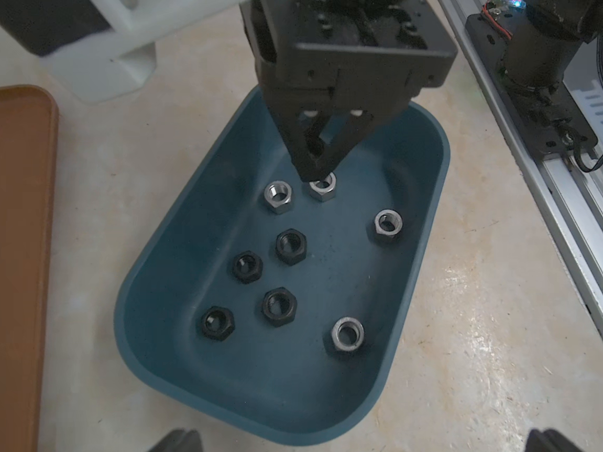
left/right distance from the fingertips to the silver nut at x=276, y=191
7 centimetres left
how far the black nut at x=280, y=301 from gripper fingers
18 centimetres
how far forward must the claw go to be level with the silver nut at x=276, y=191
23 centimetres
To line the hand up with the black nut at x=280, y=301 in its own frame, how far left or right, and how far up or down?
6 centimetres left / 7 centimetres down
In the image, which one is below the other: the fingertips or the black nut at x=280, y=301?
the fingertips
